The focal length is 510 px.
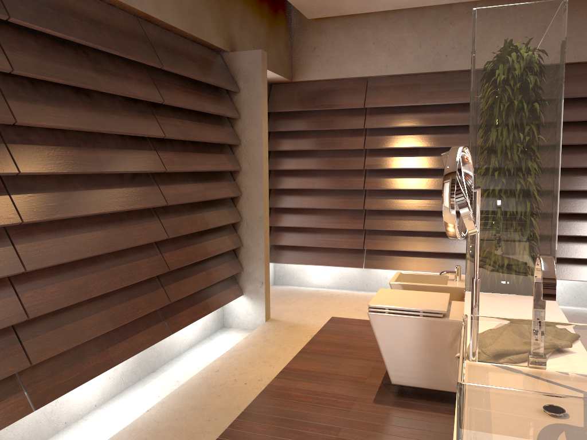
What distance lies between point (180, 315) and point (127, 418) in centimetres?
72

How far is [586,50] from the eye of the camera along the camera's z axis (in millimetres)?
4134

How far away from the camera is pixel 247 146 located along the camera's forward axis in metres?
3.74

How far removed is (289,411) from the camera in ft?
7.95

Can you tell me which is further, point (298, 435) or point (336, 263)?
point (336, 263)

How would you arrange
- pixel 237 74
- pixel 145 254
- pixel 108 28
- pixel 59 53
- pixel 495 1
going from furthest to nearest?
pixel 495 1 > pixel 237 74 > pixel 145 254 > pixel 108 28 > pixel 59 53

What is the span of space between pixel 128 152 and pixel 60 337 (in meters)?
0.97

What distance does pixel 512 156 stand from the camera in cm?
212

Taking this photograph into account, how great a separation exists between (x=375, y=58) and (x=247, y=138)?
67.5 inches

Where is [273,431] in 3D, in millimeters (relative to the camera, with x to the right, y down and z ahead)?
(-90, 931, 2241)

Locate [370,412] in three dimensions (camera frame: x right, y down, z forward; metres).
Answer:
(0.36, 0.91, 2.41)

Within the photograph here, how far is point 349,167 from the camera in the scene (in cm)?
480

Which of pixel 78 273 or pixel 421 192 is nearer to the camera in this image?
pixel 78 273

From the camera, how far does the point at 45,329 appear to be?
214cm

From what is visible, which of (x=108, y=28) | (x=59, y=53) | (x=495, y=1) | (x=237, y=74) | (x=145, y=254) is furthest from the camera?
(x=495, y=1)

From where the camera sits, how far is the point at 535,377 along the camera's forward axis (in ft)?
3.63

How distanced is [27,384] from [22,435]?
0.31m

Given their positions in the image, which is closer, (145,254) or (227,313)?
(145,254)

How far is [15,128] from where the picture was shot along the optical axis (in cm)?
202

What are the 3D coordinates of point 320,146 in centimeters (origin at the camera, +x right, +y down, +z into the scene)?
(26, -71, 489)

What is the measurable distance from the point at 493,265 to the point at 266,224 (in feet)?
6.37

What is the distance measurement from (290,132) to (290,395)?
3.05 m

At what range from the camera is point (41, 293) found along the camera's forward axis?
2093 mm
